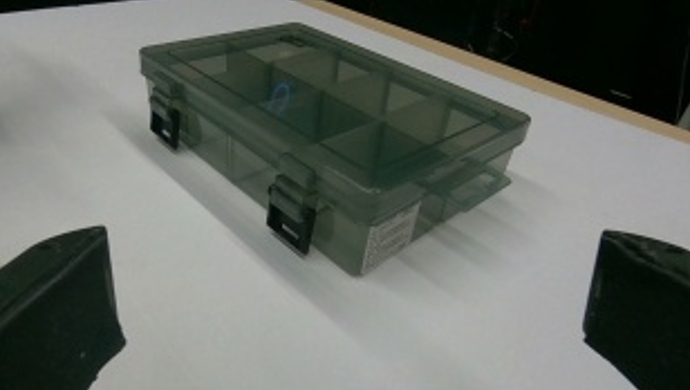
I need to know: is pixel column 532, row 240 over 4 in from the camera?
[A] No
[B] Yes
[B] Yes
I need to know: is pixel column 314, row 41 over 6 in from the camera?
[A] No
[B] Yes
[B] Yes
I need to know: is pixel column 54, row 158 over 7 in from the camera?
[A] No
[B] Yes
[B] Yes
I need to know: is pixel column 25, row 171 over 5 in from the camera?
[A] No
[B] Yes
[B] Yes
